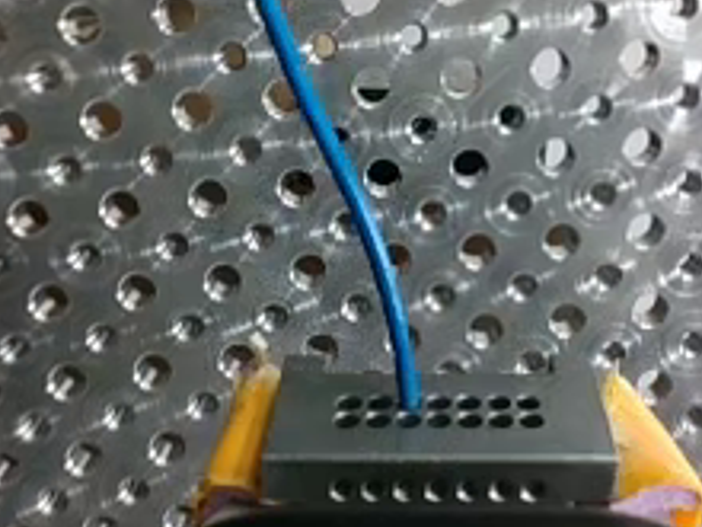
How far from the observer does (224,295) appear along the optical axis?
229mm

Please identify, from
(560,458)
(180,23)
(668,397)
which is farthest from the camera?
(668,397)

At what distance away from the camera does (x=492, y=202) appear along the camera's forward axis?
0.221 m

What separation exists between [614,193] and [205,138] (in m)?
0.094

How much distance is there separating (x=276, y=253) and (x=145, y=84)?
0.154 feet

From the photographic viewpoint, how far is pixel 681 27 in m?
0.209

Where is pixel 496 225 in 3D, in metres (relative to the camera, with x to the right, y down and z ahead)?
(0.034, -0.009, 0.222)

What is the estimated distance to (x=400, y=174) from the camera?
222 mm

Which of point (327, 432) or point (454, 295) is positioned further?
point (454, 295)

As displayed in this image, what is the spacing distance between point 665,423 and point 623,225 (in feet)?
0.173

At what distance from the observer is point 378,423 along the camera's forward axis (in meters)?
0.115

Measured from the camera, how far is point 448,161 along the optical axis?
0.219 metres

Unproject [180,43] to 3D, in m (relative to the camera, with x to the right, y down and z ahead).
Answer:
(-0.037, -0.048, 0.212)

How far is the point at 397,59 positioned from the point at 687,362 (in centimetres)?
10.2

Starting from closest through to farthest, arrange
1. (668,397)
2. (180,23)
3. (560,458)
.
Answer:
(560,458)
(180,23)
(668,397)

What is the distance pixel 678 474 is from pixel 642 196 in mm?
119

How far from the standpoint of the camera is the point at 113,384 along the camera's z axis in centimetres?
23.4

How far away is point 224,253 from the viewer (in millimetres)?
225

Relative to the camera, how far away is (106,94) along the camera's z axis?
0.216 metres

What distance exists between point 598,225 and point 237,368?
3.66 inches

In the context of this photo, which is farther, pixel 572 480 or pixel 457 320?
pixel 457 320

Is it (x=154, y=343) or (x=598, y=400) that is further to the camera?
(x=154, y=343)

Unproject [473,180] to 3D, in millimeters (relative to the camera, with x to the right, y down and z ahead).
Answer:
(28, -19, 221)
